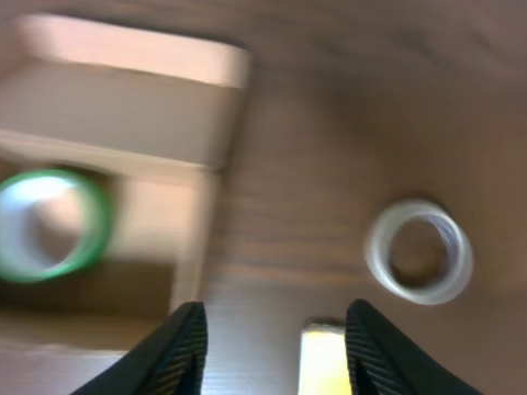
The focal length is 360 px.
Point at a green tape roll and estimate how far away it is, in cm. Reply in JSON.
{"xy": [11, 256], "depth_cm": 29.3}
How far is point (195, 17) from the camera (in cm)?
37.2
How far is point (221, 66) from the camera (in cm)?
34.7
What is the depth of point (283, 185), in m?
0.358
